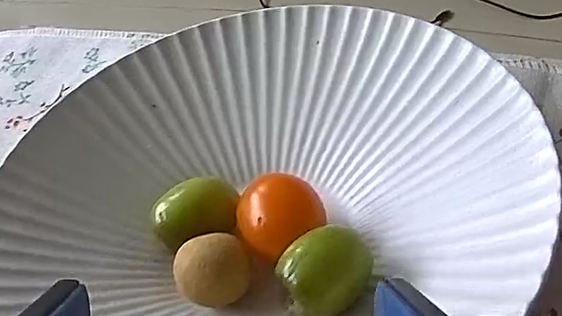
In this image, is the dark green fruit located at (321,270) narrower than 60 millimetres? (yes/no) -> Yes.
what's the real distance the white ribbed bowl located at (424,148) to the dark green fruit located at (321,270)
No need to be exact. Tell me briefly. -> Roughly 68 millimetres.
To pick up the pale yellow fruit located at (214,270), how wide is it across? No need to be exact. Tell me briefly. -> roughly 25 millimetres
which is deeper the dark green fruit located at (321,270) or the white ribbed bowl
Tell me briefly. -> That's the white ribbed bowl.
